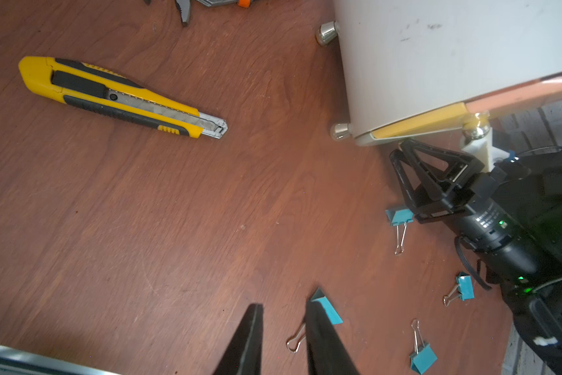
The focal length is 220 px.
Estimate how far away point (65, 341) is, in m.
0.189
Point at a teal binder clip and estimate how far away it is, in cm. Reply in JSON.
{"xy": [318, 295], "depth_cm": 30.5}
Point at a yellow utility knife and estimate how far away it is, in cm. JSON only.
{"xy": [77, 84], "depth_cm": 18.2}
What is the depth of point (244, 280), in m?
0.261
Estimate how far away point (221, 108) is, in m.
0.249
